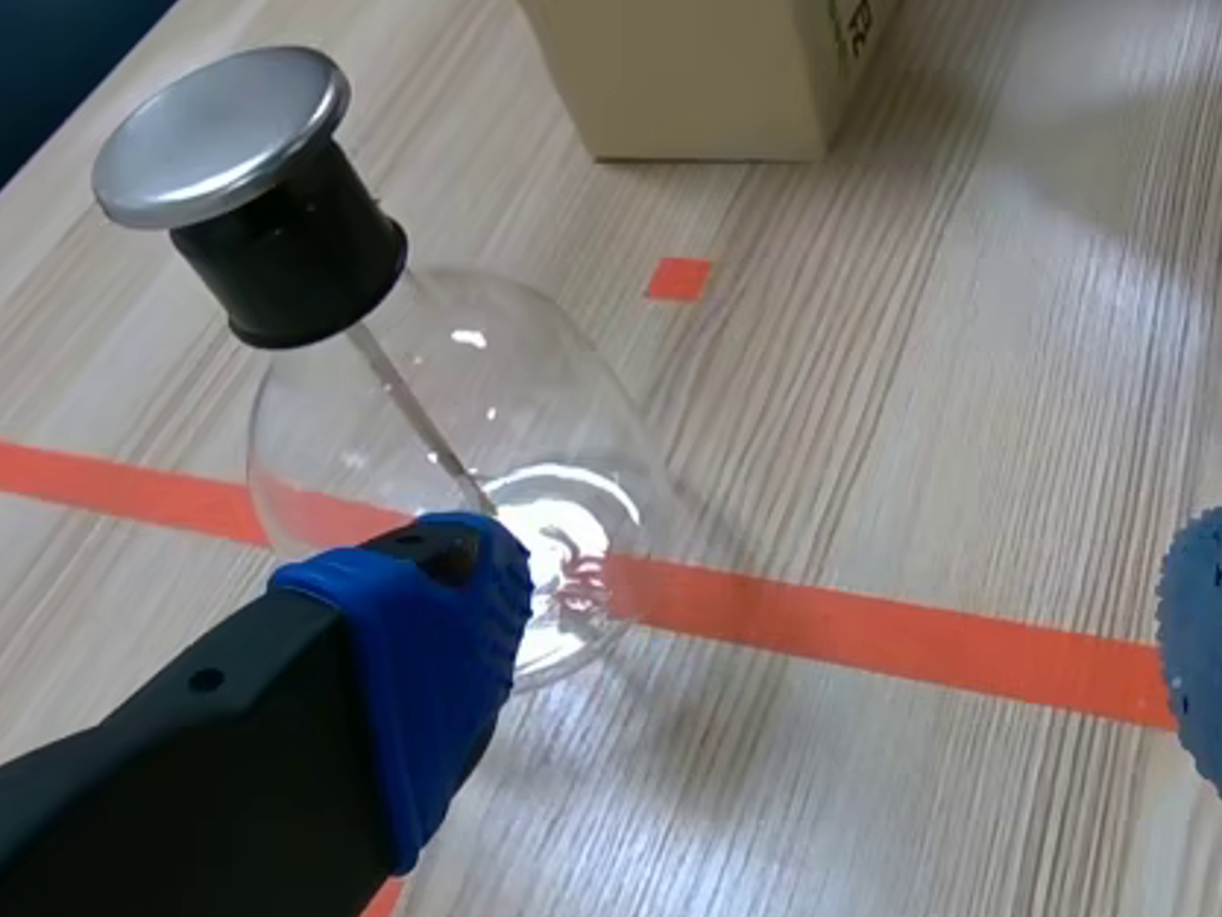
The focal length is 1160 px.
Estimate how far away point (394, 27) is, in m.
0.53
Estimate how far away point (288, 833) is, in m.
0.09
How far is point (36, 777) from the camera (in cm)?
7.0
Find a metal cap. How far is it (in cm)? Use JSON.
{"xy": [227, 133], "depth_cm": 20.5}
